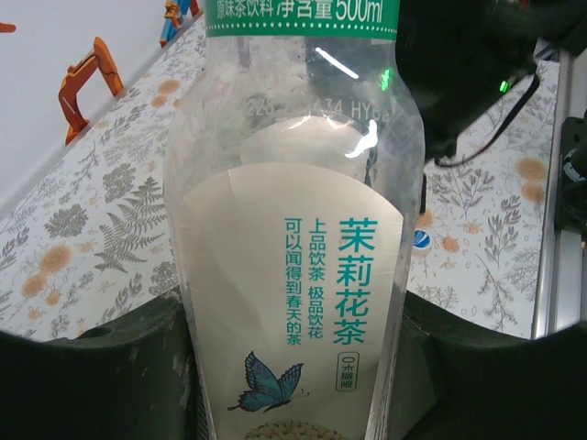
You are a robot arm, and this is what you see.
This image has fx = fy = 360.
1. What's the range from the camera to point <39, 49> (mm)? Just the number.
548
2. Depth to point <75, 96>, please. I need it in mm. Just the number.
624
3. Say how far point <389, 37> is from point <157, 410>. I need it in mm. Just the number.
87
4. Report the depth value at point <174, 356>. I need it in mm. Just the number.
80
